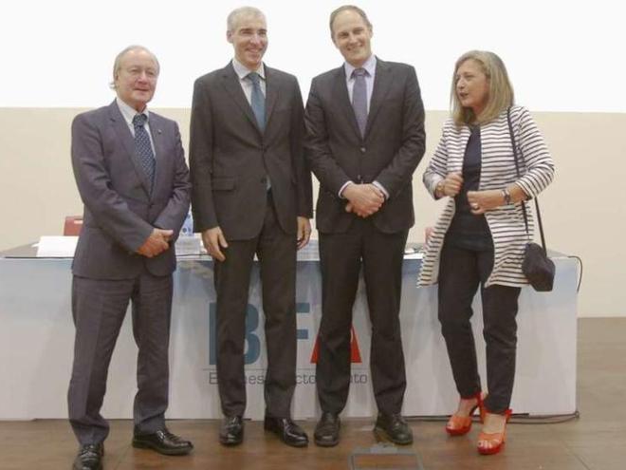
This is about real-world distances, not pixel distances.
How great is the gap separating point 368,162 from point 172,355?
43.7 inches

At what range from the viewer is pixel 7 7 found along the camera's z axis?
501cm

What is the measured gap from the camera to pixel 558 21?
5012 mm

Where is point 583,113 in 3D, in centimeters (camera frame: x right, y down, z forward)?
(182, -82, 518)

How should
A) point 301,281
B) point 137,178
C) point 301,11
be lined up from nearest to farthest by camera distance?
point 137,178 < point 301,281 < point 301,11

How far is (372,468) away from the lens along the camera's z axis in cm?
245

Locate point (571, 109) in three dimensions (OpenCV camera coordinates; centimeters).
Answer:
(174, -84, 516)

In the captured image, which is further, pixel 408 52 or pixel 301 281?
pixel 408 52

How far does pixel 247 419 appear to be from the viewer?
10.0 feet

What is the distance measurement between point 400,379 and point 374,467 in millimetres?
406

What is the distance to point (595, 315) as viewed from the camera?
5334mm

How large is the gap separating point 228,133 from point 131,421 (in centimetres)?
123

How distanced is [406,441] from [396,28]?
3.06m

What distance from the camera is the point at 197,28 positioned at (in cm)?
493

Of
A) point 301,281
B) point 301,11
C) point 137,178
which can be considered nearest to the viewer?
point 137,178

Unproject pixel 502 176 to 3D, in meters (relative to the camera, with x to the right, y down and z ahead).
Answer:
(0.64, -0.20, 2.61)

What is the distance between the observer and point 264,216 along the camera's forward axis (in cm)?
266

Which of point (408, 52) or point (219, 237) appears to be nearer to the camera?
point (219, 237)

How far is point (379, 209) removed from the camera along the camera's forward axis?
2.64 meters

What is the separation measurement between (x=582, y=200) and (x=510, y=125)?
9.55ft

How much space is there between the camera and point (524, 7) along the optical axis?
4999 millimetres

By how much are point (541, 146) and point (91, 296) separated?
156 centimetres

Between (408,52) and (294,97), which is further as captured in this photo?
(408,52)
